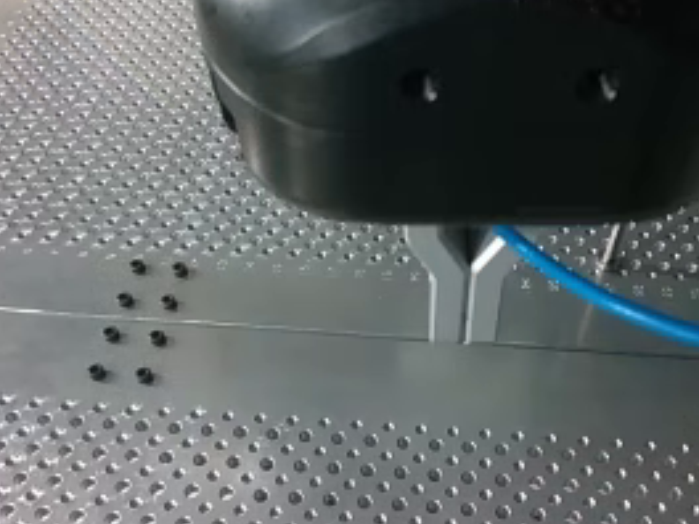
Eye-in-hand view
**Could you estimate how far the surface at <6, 123> is from the camera? Measure in cm.**
70.0 centimeters

**Estimate the distance between the camera and the surface at <565, 355>. Measure in cm.**
52.4 centimeters

**Estimate how far from the lens the surface at <334, 303> is. Measure in cm.**
56.0 centimeters

**the depth at the surface at <181, 427>? Measure in cm.**
49.9 centimeters

**If I drew a straight line from the surface at <300, 522> to the surface at <565, 355>, how long would it be? Measure in cm.**
20.3 centimeters

**Straight-line distance, the surface at <334, 303> to the surface at <679, 459>? Measure in cm.**
24.4 centimeters

